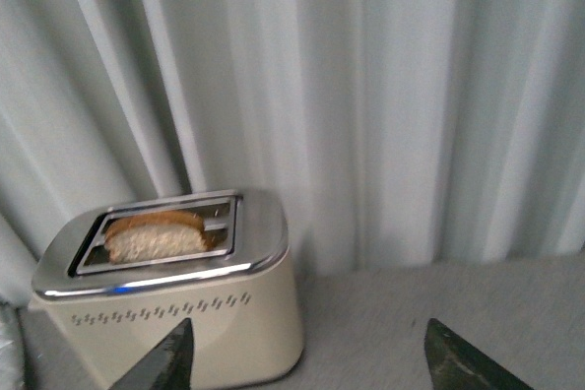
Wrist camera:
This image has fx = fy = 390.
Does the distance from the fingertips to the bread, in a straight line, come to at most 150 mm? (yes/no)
no

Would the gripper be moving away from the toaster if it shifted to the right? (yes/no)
yes

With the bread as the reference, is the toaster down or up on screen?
down

